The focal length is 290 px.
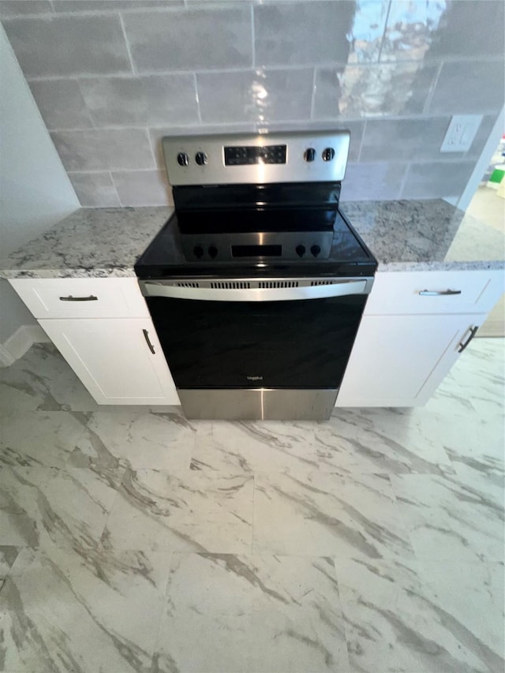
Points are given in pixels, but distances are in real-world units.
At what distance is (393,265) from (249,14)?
92 centimetres

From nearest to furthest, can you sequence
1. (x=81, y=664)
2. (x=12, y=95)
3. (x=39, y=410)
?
(x=81, y=664) < (x=12, y=95) < (x=39, y=410)

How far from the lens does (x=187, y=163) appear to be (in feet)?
3.56

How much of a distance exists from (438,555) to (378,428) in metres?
0.50

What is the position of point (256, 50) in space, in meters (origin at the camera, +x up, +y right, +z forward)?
(0.97, 0.01, 0.97)

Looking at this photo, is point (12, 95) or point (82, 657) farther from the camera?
point (12, 95)

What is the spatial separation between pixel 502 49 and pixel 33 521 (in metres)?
2.40

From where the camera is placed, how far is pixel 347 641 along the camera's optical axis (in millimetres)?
880

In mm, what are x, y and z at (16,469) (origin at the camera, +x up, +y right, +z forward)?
(-600, -1063, 1291)

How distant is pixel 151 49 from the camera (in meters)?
0.97

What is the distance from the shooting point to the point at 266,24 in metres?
0.93

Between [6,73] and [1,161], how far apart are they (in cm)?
35

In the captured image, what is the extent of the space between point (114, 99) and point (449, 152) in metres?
1.30

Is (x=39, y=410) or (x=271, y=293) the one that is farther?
(x=39, y=410)

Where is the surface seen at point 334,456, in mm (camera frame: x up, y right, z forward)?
(-542, 373, 1297)

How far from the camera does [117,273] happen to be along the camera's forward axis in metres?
0.90

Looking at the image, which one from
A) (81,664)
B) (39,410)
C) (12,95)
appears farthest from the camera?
(39,410)

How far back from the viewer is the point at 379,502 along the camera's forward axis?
1.16m

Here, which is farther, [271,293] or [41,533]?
[41,533]

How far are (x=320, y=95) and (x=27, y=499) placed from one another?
1.97 meters

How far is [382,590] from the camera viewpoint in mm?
964

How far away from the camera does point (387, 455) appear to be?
1294 millimetres

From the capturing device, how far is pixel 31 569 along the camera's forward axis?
1.03m
